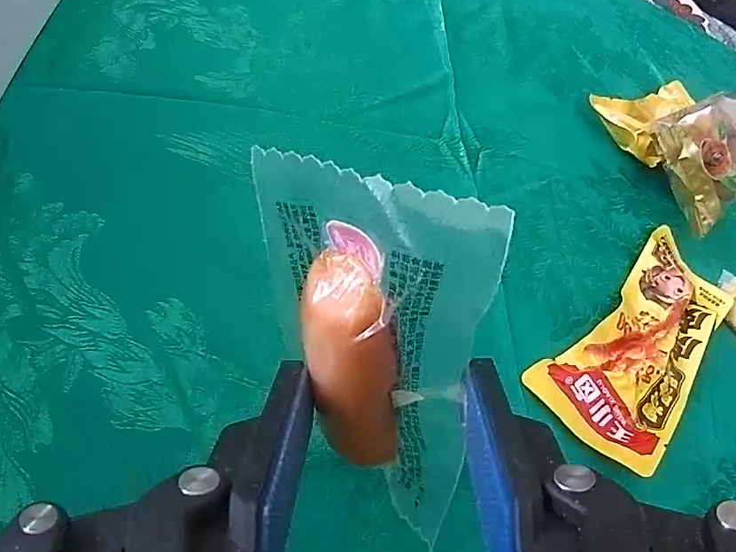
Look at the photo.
- The plump orange sausage — how wide is it in reality? (in inches)
- 0.7 in.
